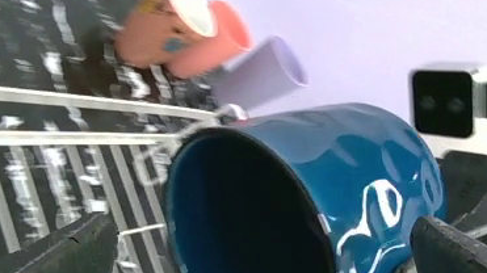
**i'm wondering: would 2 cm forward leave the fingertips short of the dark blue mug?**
yes

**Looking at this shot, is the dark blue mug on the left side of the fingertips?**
no

